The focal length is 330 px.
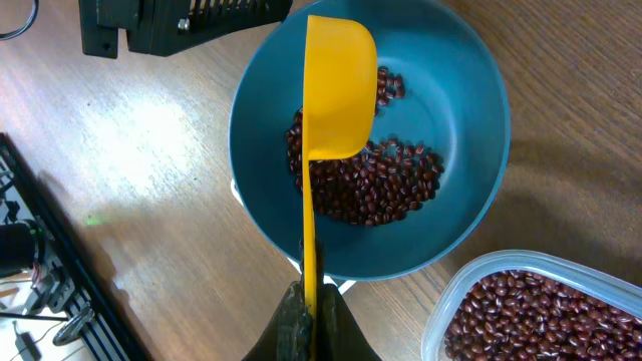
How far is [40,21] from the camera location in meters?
0.460

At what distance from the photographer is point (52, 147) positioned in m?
0.464

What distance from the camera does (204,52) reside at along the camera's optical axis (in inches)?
13.87

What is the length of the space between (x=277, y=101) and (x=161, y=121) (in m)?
0.199

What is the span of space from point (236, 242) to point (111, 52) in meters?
0.238

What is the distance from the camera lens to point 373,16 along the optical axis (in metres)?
0.200

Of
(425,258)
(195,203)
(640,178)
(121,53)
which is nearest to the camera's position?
(425,258)

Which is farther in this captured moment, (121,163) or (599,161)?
(121,163)

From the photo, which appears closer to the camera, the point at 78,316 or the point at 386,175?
the point at 386,175

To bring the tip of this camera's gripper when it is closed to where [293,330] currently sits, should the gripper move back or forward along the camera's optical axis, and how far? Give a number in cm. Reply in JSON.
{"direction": "back", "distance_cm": 3.0}

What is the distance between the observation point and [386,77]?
0.237m

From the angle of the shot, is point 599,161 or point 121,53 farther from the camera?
point 121,53

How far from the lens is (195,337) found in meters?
0.377

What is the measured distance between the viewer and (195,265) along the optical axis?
0.371m

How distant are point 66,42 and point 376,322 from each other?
0.529 m

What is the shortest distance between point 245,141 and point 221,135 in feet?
0.396

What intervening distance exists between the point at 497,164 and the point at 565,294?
0.105 meters

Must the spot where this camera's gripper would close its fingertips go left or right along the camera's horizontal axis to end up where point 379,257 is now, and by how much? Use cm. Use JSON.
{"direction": "right", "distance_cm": 4.0}

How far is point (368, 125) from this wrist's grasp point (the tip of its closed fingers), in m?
0.074

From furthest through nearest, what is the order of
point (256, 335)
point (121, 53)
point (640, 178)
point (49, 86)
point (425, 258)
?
point (49, 86) → point (121, 53) → point (256, 335) → point (640, 178) → point (425, 258)

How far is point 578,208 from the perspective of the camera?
0.232 meters

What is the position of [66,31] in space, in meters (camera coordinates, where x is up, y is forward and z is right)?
(0.203, 0.440, -0.343)

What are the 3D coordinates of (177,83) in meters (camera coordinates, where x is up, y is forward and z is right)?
(0.110, 0.369, -0.160)

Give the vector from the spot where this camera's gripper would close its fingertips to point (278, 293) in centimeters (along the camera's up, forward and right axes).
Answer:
(-8.0, 23.6, -4.0)

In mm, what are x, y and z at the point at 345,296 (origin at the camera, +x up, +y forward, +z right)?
(-108, 302, 26)

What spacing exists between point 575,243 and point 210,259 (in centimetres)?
33.5

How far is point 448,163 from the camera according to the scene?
0.734 ft
